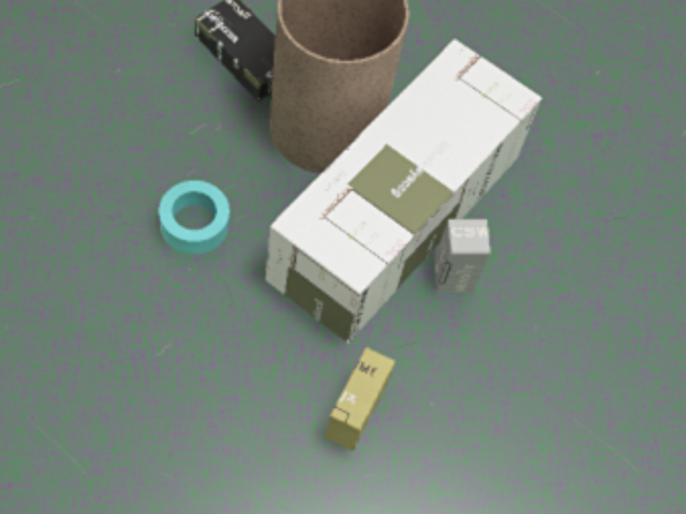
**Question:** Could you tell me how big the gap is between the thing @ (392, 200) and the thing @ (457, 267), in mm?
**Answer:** 6

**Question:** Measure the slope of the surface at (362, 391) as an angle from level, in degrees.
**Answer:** 1

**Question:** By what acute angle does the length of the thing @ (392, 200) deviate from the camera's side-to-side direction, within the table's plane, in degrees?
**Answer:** 51

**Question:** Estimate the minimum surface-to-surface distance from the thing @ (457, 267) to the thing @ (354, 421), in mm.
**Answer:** 80

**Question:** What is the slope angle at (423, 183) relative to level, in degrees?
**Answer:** 0

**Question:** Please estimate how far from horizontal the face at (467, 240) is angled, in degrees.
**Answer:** 2

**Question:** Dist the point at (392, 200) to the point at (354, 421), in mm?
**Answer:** 149

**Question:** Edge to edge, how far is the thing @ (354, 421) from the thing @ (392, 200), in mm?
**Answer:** 22

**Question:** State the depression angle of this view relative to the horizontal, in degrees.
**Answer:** 61

